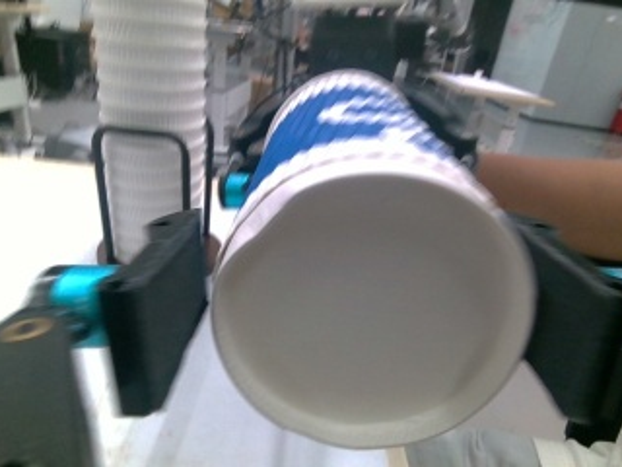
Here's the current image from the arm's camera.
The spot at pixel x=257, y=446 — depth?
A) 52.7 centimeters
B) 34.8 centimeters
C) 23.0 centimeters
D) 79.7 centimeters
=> C
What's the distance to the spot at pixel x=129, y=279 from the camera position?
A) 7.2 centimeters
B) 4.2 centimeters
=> A
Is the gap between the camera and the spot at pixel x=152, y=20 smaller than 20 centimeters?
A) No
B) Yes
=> A
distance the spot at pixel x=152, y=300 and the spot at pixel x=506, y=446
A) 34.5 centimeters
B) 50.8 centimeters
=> A
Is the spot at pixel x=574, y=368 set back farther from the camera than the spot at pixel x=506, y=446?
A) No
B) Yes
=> A
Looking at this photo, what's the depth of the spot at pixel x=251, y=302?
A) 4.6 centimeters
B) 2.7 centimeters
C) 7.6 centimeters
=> C
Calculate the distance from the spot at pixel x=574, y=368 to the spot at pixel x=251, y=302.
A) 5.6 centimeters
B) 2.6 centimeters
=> A
